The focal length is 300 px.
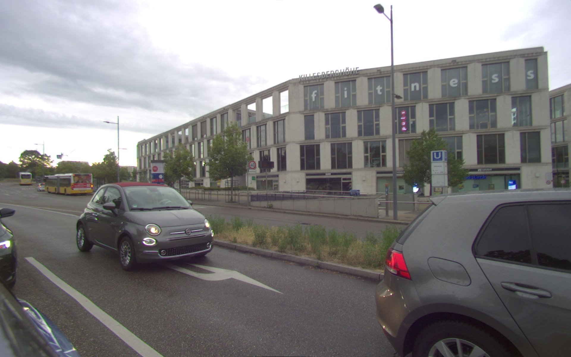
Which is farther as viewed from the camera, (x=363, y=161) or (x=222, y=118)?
(x=222, y=118)

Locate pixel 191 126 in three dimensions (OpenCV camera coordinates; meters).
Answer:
(-19.87, -10.83, 65.41)

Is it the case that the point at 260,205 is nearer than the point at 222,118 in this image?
Yes

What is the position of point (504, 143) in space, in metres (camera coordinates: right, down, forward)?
(25.21, -3.74, 33.46)

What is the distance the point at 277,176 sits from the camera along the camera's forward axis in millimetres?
42938

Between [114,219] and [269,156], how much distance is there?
130ft

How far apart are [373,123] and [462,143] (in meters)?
10.3

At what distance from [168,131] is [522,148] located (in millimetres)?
70263

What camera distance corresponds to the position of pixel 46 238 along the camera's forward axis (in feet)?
27.0

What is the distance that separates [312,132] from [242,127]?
12724mm

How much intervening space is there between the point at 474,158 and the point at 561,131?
114ft

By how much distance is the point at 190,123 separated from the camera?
65618 mm

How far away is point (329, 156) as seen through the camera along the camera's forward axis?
3915 cm

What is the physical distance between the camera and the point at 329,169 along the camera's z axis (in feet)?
128

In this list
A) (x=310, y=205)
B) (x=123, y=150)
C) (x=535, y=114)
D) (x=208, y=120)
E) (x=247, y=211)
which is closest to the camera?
(x=310, y=205)

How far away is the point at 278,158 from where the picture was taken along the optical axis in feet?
142

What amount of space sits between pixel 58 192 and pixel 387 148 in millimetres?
48287

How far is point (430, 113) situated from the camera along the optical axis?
35872 millimetres

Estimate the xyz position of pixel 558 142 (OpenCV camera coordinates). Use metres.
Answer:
(44.40, -5.48, 47.56)

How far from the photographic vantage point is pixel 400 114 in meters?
40.5

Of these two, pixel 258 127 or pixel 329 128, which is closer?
pixel 329 128

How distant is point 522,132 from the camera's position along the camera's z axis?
109 feet

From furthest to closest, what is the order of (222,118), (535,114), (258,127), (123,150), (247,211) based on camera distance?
1. (222,118)
2. (258,127)
3. (123,150)
4. (535,114)
5. (247,211)
